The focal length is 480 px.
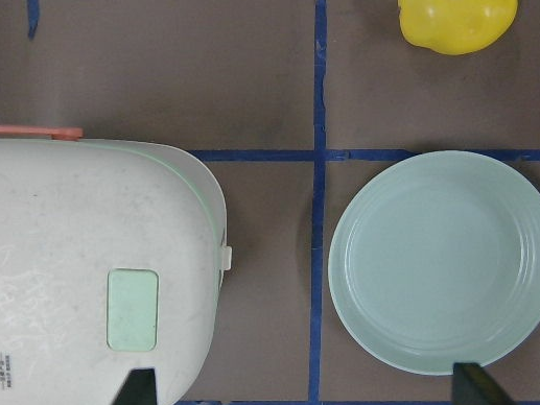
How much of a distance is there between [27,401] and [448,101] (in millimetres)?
382

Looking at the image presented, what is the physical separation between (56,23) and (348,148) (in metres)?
0.273

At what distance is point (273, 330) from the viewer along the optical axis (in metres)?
0.453

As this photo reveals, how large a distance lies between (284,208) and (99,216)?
212 mm

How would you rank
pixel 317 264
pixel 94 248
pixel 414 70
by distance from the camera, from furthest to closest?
pixel 317 264
pixel 414 70
pixel 94 248

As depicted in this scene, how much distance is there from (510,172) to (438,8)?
0.150 meters

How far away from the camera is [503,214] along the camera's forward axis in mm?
425

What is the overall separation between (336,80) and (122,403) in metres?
0.345

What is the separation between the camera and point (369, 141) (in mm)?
425

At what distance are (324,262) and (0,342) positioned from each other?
0.884 ft

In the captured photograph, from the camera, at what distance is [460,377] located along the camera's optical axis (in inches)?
5.59

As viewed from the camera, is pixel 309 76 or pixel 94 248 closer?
pixel 94 248

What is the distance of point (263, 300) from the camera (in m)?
0.449

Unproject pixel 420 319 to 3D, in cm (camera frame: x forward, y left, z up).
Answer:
(44.3, -13.8, -10.8)

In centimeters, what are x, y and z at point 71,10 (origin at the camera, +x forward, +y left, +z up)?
(40.7, 16.9, 16.3)

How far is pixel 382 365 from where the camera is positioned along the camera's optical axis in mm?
459

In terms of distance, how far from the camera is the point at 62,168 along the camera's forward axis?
0.249 metres

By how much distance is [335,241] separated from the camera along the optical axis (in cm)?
41.7

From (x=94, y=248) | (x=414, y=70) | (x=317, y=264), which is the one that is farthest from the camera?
(x=317, y=264)

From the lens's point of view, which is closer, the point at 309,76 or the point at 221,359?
the point at 309,76

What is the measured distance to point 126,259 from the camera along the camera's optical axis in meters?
0.251

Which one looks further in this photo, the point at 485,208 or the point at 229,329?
the point at 229,329

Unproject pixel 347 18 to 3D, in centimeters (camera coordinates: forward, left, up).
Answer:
(40.8, -6.6, 15.6)
